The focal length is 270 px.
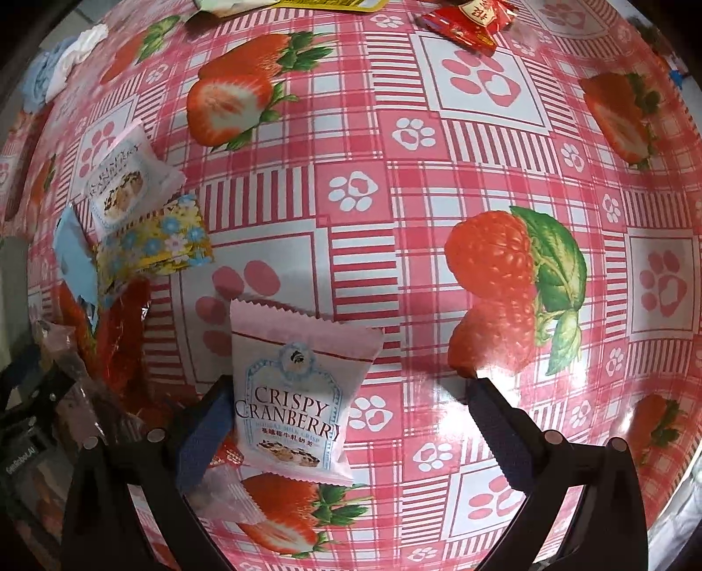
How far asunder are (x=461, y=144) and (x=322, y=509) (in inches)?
7.66

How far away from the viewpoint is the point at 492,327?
0.353 ft

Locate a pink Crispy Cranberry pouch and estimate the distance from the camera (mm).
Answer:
(293, 391), 97 mm

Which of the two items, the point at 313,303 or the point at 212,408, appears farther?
the point at 313,303

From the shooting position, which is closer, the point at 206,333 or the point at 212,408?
the point at 212,408

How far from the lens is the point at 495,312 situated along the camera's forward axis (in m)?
0.11

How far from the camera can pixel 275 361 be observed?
97mm

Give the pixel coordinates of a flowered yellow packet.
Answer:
[157,242]

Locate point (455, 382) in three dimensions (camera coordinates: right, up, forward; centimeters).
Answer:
(4.5, -3.6, 10.9)

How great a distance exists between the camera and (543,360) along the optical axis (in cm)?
10.8

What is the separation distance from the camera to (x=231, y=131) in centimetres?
10.3

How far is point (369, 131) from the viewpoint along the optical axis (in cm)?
10.2

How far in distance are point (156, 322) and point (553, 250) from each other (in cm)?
19.7

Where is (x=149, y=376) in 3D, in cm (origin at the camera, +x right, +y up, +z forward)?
(-10.8, -4.0, 11.1)

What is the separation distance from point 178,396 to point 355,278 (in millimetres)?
106

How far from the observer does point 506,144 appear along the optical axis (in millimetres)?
100

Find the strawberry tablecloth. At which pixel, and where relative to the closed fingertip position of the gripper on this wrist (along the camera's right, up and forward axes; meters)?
(439, 220), offset (0.035, 0.069, -0.025)

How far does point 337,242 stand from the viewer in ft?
0.35

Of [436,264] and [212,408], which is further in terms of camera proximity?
[436,264]

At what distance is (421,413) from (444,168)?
107 mm
